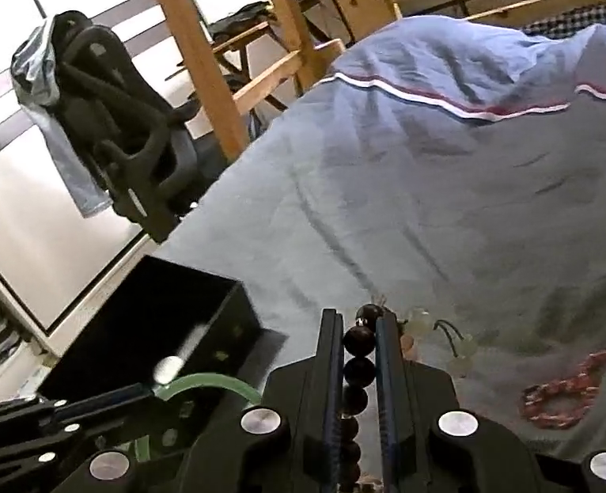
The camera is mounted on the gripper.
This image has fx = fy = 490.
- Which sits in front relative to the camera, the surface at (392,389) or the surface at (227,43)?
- the surface at (392,389)
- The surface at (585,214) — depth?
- 0.312 metres
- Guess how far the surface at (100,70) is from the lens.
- 1.363 metres
